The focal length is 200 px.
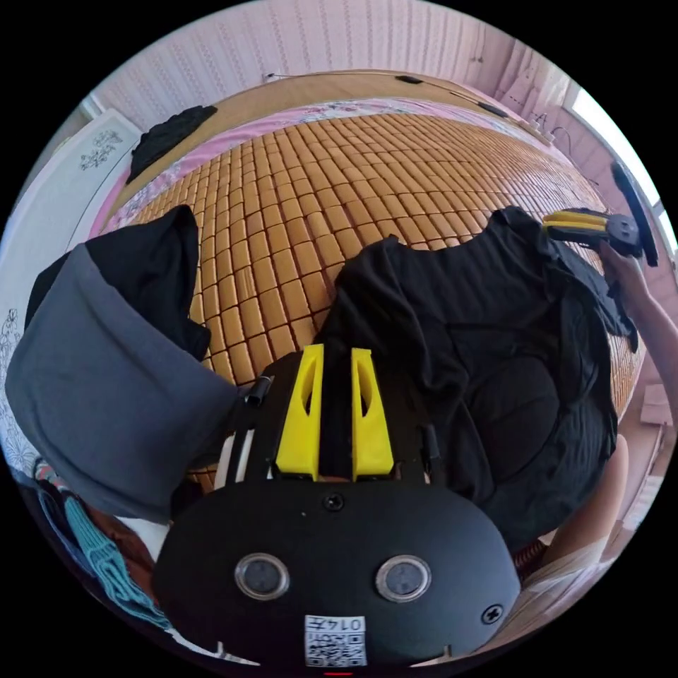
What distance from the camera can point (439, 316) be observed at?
21.2cm

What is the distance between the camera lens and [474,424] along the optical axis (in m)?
0.20

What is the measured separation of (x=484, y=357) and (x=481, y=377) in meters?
0.02

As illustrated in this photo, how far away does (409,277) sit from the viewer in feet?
0.71

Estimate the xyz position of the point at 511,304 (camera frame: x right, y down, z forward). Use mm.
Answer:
(228, -55, 208)

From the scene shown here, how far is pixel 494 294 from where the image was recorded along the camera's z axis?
0.21 metres

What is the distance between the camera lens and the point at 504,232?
0.23 meters

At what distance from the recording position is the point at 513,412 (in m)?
0.19

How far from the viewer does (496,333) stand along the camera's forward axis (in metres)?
0.20

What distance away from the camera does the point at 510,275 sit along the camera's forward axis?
8.32 inches

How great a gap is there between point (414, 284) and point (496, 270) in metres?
0.13

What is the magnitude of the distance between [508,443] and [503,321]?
0.522 ft

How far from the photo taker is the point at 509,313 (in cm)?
20.7

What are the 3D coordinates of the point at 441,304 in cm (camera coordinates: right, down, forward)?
(11.6, -4.8, 21.3)

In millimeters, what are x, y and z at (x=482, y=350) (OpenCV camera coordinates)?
(168, 7, 206)
